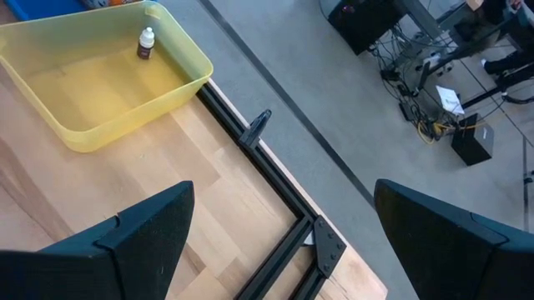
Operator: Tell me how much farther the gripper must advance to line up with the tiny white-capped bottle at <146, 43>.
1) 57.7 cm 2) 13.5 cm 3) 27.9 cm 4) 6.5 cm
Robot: 3
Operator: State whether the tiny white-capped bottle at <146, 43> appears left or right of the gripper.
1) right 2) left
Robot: 2
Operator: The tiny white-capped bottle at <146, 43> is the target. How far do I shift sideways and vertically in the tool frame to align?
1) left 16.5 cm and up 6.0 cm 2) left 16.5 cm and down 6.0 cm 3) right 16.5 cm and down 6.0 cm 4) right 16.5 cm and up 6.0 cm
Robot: 1
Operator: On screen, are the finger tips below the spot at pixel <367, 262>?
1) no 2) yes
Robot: 1
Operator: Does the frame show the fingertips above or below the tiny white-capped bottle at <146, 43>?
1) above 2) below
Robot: 2
